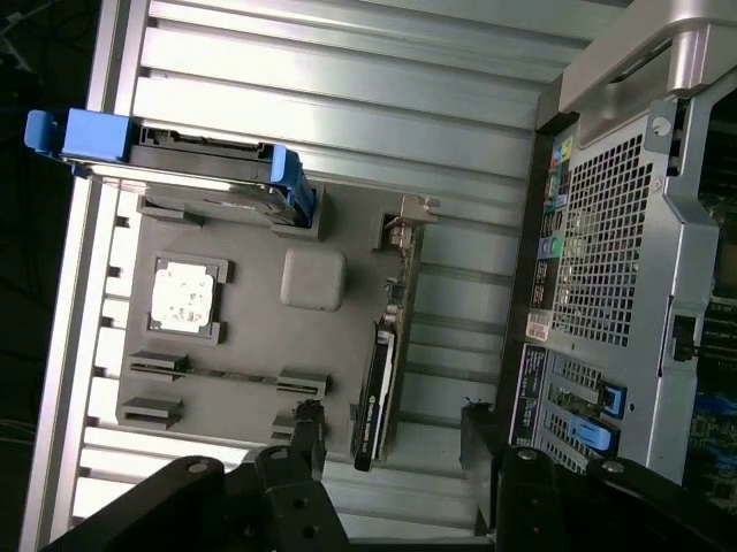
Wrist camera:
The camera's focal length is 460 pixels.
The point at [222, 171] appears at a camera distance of 20.3 cm.
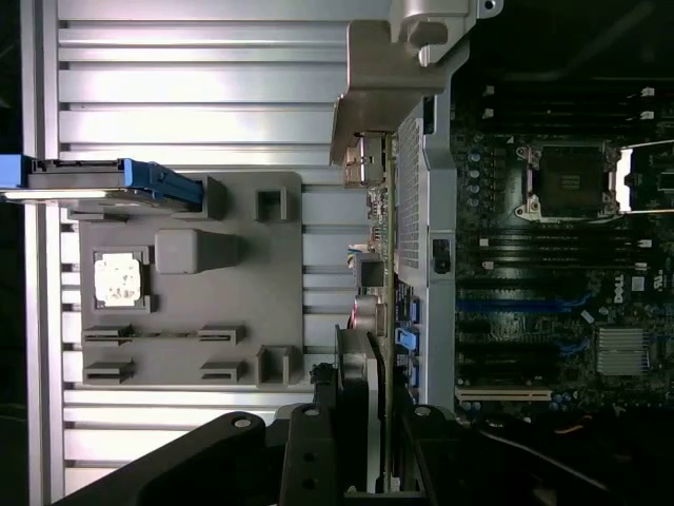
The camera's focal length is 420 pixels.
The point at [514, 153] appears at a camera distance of 38.3 cm.
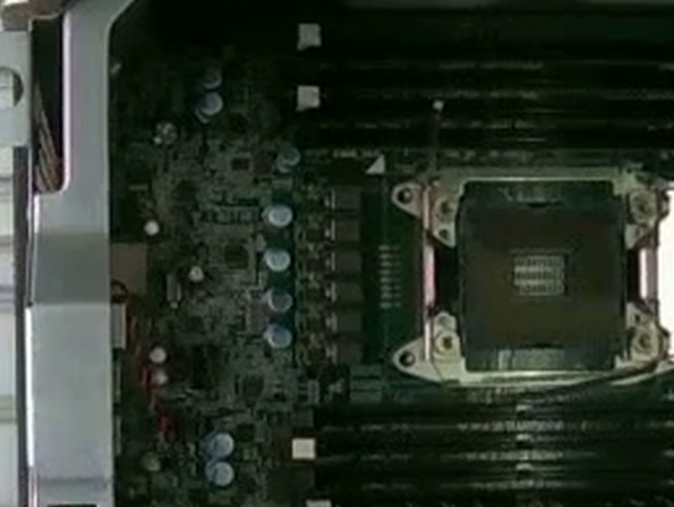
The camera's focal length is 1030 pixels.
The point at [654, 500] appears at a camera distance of 37.2 cm.
